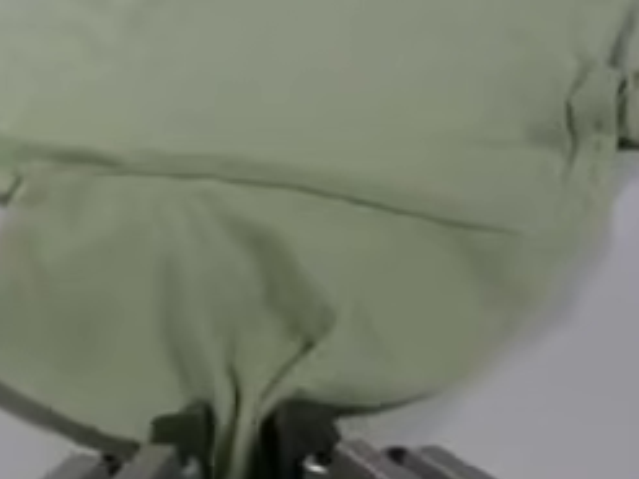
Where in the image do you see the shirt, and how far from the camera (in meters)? (216,50), 0.443 metres
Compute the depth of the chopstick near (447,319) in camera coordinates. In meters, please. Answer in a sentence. I can't see the chopstick here.
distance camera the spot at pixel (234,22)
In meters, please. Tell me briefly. Approximately 0.473 metres.
